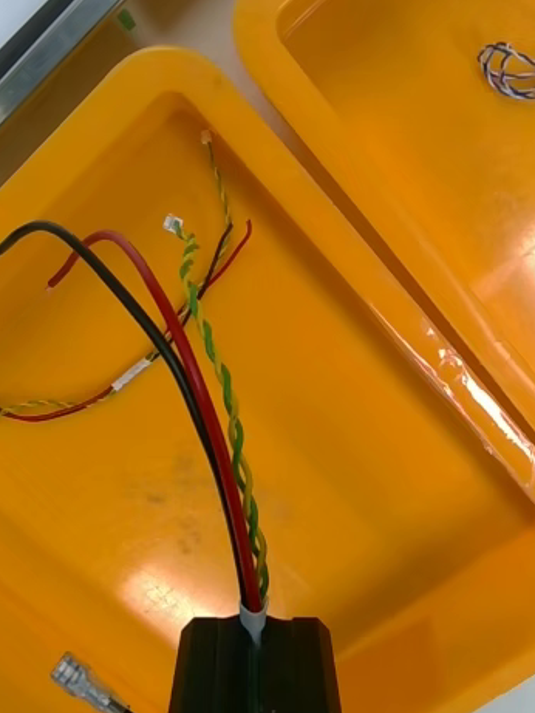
(1) Which lies at a shorter distance from the camera: the spot at pixel (492, 487) or the spot at pixel (254, 255)?
Solution: spot at pixel (254, 255)
(2) Checking: how far is the spot at pixel (506, 398) from my camera right now in inches? Digits only.
Solution: 10.3
(3) Could you estimate how far the spot at pixel (422, 187) is from the camera in inches? Digits only.
Solution: 11.4
